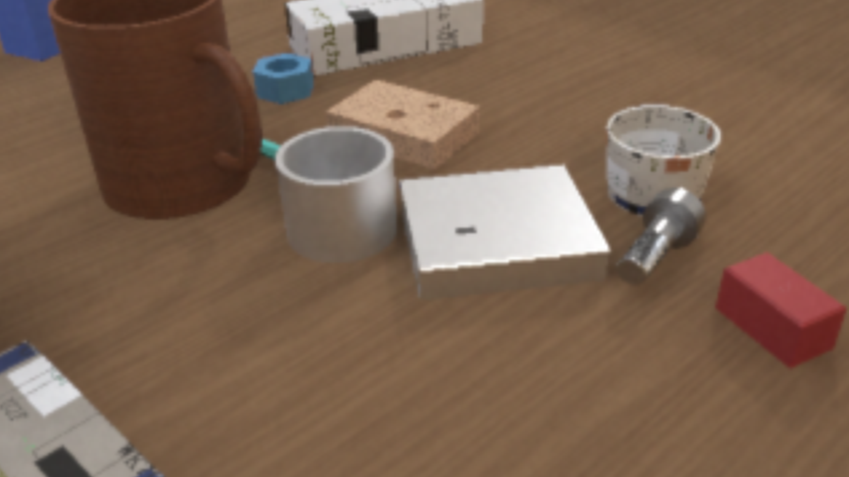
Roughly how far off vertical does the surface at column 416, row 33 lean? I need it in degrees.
~0 deg.
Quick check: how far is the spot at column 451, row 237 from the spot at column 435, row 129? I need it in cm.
~11.9 cm.
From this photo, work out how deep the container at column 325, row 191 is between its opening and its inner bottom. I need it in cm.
~4.5 cm.
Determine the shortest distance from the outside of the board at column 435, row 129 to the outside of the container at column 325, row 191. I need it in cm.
~5.3 cm.
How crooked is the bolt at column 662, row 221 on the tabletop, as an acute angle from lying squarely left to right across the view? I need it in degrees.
~55 deg.
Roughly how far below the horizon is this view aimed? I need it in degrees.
~35 deg.
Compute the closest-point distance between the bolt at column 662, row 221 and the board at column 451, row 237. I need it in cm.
~0.6 cm.
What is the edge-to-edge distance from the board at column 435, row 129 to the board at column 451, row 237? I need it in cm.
~4.2 cm.
